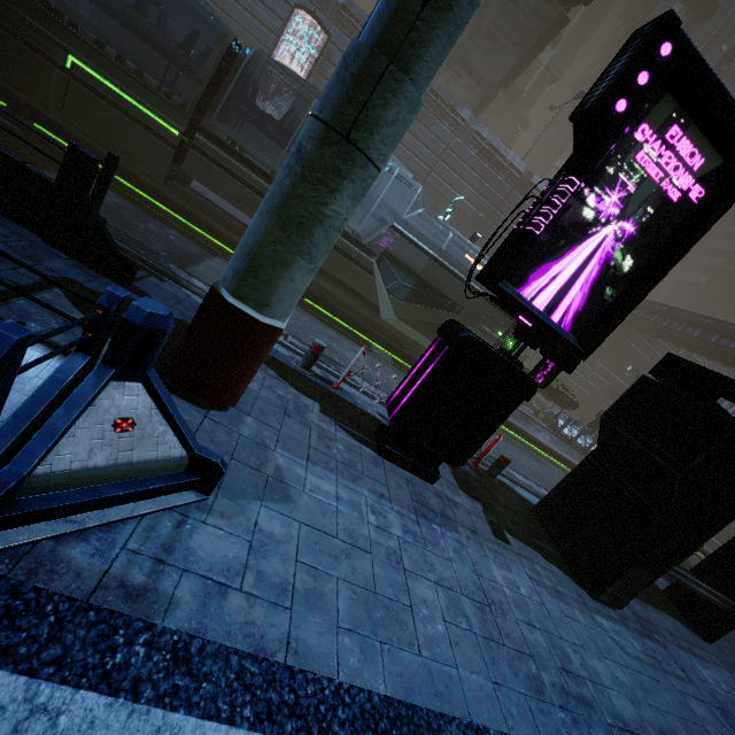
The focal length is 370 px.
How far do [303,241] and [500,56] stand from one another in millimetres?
33854

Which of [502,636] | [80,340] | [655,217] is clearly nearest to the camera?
[80,340]

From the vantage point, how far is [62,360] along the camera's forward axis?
2.37m

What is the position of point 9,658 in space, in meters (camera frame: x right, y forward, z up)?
(-1.66, 1.71, -1.35)

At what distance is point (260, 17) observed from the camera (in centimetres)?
2372

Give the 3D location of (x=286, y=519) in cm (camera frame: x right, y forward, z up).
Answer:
(-75, 343, -142)

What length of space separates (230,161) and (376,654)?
13.2 meters

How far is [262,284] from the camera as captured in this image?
354cm

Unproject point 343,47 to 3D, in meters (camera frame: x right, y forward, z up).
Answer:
(-1.58, 24.66, 21.46)

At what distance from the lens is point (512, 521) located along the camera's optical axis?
6.63 m

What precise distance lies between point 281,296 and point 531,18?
32818mm

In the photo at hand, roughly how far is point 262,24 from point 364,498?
1247 inches

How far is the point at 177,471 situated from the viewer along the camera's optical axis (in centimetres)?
290

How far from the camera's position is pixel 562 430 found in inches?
803

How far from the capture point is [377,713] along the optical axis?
2.50 metres

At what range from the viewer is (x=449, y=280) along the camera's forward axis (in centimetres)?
1372

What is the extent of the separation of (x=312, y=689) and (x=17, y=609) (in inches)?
68.5

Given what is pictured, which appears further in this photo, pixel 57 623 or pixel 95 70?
pixel 95 70

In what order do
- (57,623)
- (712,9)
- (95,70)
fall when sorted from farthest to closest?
(712,9), (95,70), (57,623)

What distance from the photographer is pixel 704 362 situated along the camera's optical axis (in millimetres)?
39812

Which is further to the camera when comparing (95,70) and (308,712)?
(95,70)

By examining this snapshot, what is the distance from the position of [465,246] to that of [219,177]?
907 centimetres

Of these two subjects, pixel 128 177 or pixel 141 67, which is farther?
pixel 128 177
